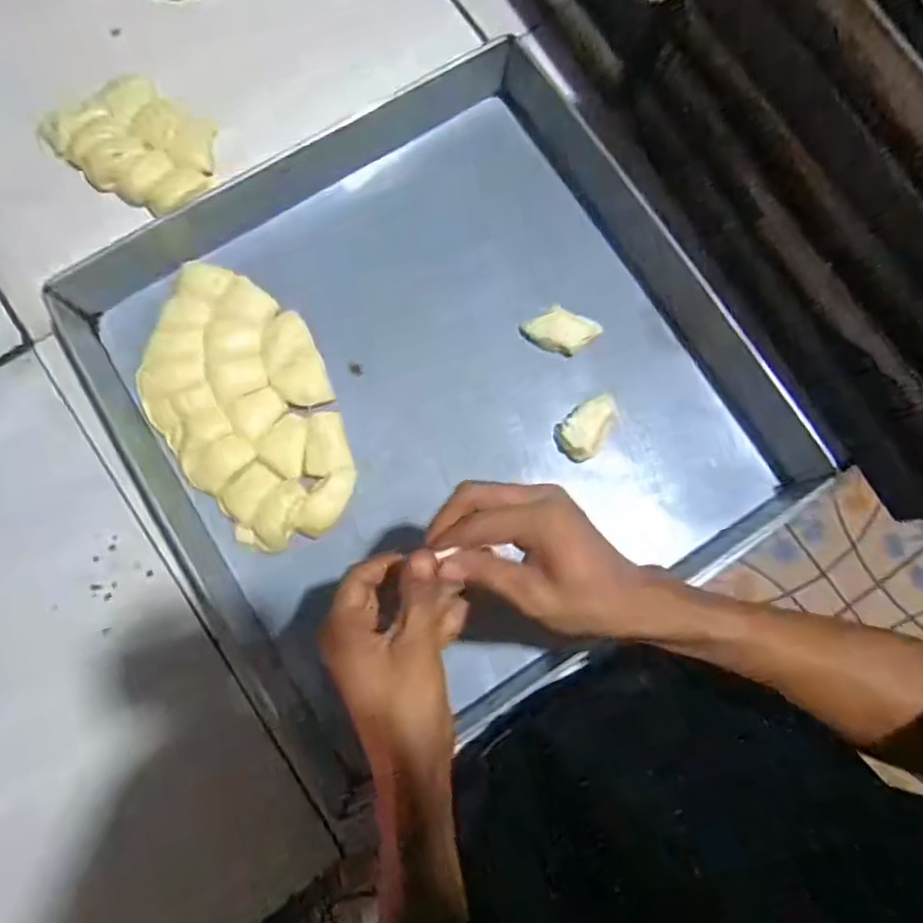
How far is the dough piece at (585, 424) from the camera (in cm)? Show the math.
Edges: (614, 399), (560, 452)
Actual span ≈ 6.4 cm
Span in the image = √((614 − 560)² + (452 − 399)²) = 76 px
Focal length ≈ 650 px
Distance from the camera = focal length × actual span ÷ span in the image = 650 × 6.4 ÷ 76 = 54.7 cm
